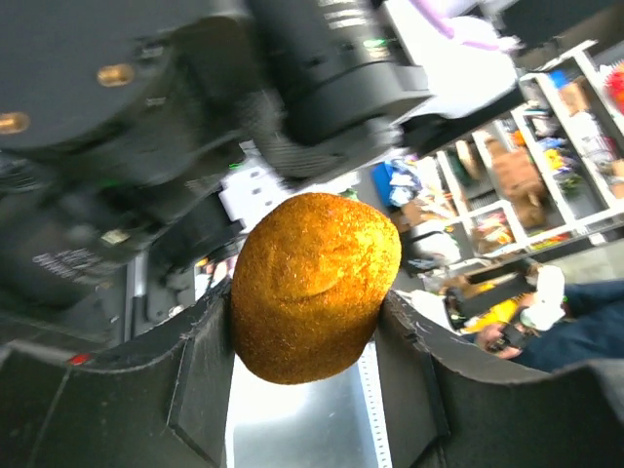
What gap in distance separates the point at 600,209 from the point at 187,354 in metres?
3.534

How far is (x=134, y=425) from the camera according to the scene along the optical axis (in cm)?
6.4

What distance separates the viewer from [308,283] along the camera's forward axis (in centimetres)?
11.4

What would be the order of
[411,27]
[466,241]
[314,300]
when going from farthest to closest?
[466,241] > [411,27] > [314,300]

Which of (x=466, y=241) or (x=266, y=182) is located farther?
(x=466, y=241)

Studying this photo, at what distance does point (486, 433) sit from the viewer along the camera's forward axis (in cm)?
5.7

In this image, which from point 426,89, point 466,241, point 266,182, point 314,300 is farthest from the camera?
point 466,241

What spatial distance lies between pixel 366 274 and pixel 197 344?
0.053 metres

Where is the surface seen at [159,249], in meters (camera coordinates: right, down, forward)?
(-0.198, 0.015, 0.487)

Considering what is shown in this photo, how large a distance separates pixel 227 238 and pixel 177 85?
0.336 m

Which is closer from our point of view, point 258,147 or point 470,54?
point 258,147

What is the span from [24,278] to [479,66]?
0.273 metres

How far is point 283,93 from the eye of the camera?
5.63 inches

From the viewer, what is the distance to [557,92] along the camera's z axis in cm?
301.9

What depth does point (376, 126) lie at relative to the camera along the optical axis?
0.150 metres

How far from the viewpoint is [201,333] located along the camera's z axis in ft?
0.309

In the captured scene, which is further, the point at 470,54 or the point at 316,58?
the point at 470,54

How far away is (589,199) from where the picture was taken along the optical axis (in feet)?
9.461

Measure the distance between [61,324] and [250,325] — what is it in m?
0.086

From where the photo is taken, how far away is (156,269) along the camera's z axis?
1.565ft

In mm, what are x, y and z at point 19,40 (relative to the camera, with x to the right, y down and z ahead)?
(-58, -39, 74)

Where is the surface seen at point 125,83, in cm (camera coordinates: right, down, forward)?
(-3.8, -3.1, 7.5)

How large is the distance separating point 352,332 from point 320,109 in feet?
0.264
